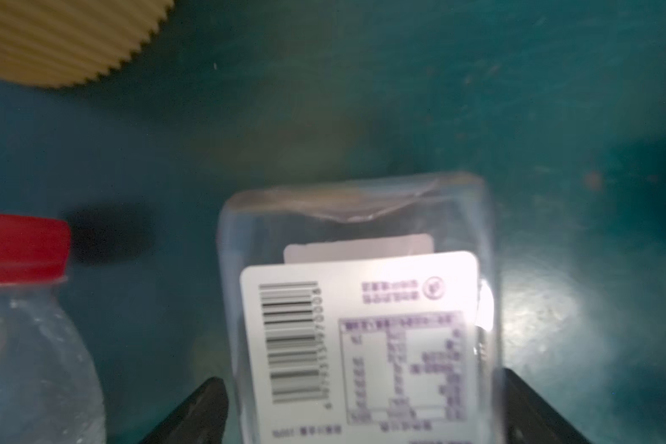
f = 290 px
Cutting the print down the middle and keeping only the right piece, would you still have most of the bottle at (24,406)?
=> No.
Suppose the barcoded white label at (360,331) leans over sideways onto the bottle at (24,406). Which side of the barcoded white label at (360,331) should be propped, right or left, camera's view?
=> Left.
